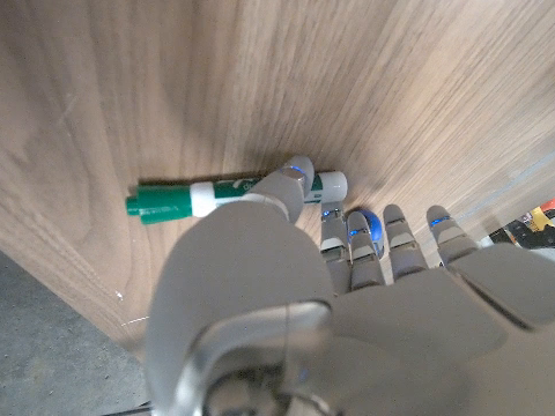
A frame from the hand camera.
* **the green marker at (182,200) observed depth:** 4.6 inches
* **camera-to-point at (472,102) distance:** 4.9 inches
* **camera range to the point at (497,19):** 3.6 inches
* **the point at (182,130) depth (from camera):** 3.9 inches
